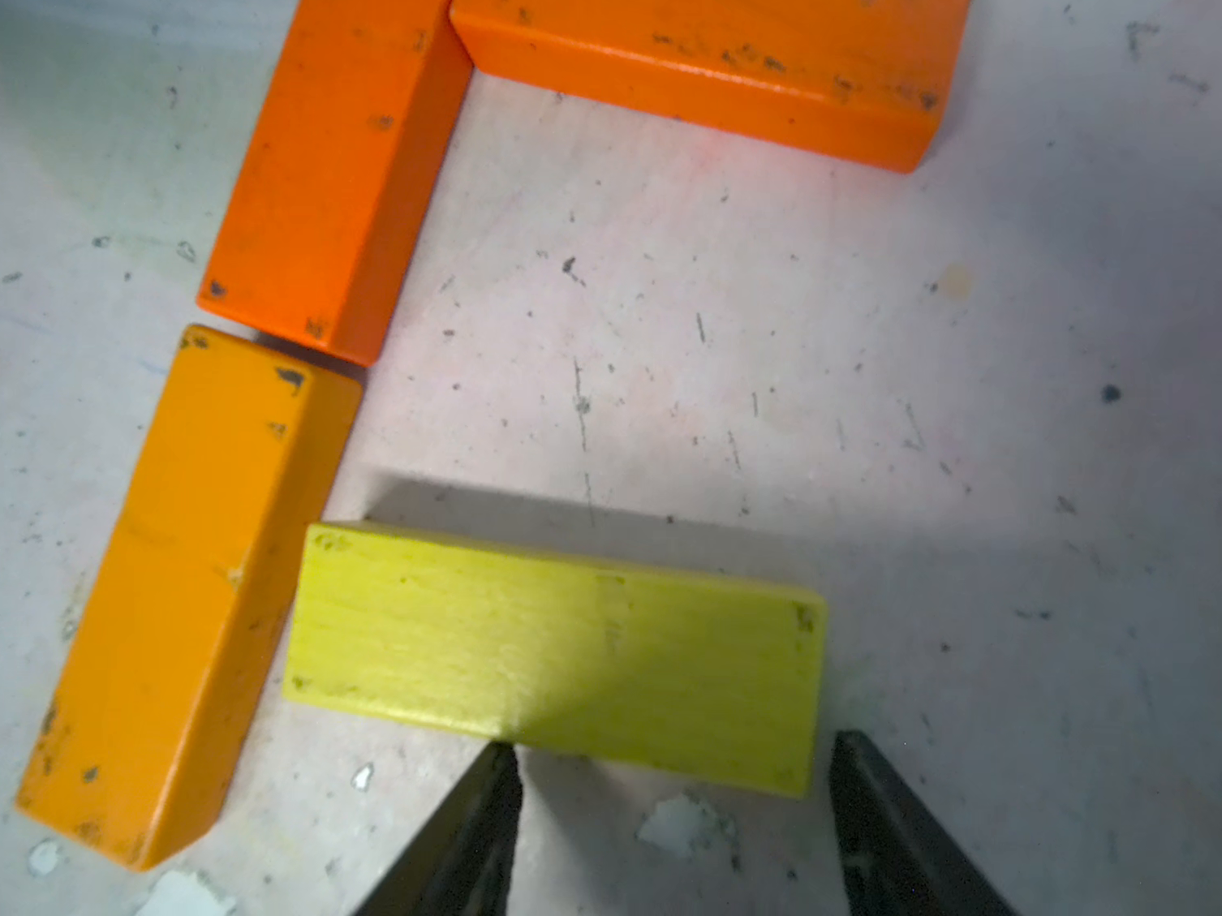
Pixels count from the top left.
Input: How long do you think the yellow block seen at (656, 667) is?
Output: Estimated 8.5 cm.
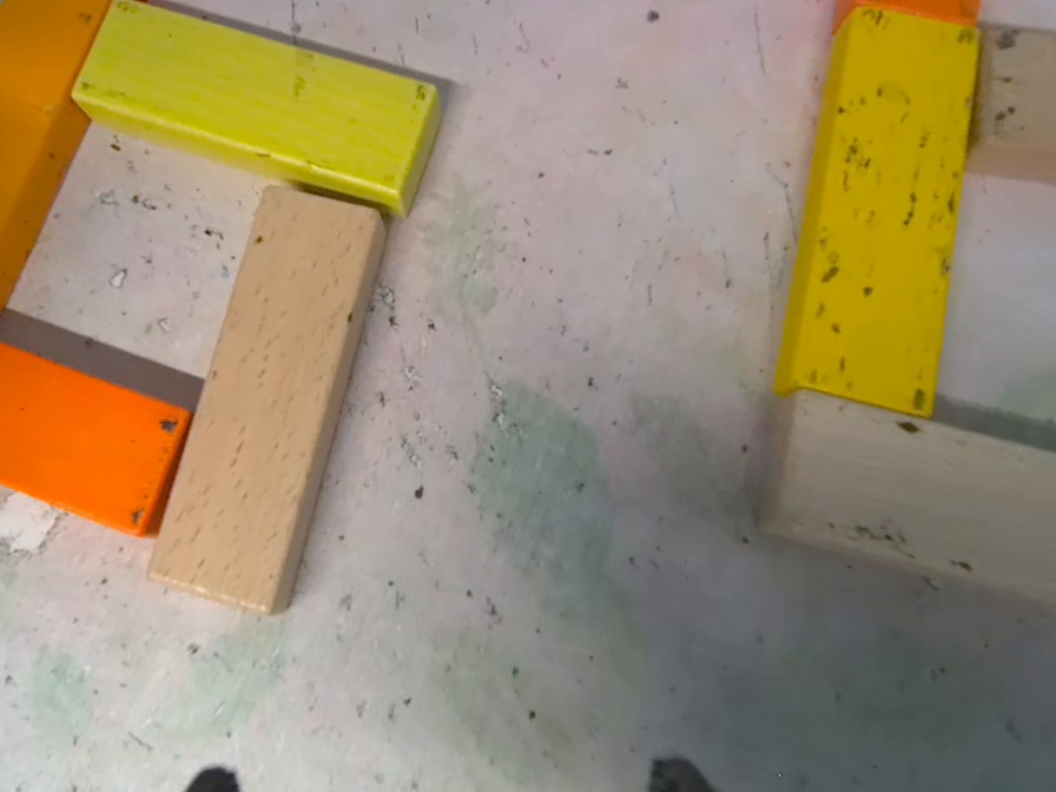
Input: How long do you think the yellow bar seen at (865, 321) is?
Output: Estimated 8.9 cm.
